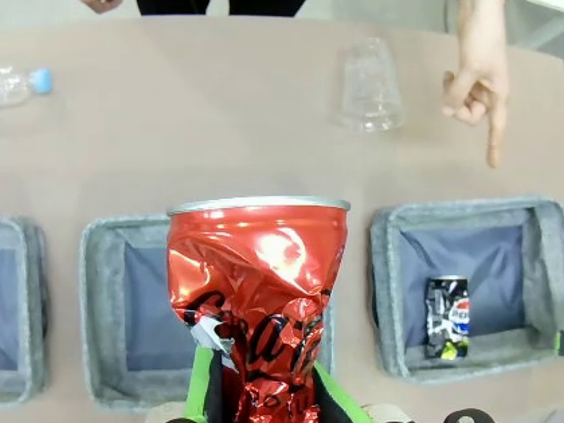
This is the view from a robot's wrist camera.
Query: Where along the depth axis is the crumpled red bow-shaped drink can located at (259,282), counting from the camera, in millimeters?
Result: 121 mm.
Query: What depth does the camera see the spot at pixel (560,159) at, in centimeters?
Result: 72.9 cm.
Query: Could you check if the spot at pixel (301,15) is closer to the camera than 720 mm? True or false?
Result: False.
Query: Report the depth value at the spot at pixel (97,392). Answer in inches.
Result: 19.7 in.
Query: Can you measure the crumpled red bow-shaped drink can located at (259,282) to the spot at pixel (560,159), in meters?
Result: 0.780 m.
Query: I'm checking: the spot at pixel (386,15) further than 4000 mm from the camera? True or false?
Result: False.
